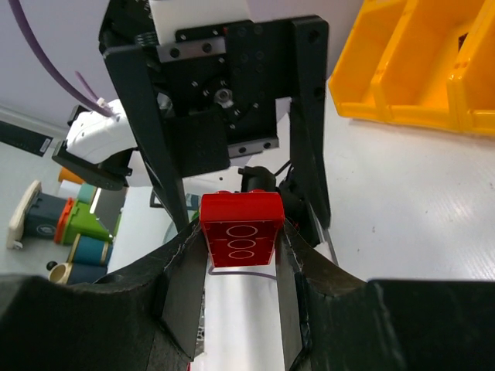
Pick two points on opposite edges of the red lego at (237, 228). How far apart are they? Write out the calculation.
Real span ~ 3.2 cm
Edges: (203, 229), (280, 227)
Apparent span = sqrt((280 - 203)**2 + (229 - 227)**2) = 77 px
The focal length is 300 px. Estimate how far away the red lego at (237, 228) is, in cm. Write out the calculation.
Depth = focal length * real span / apparent span = 300 * 3.2 / 77 = 12.5 cm
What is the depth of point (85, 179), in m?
0.477
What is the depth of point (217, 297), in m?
0.852
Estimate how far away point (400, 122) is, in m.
0.436
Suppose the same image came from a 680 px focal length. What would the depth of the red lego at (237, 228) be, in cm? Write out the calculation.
Depth = focal length * real span / apparent span = 680 * 3.2 / 77 = 28.3 cm
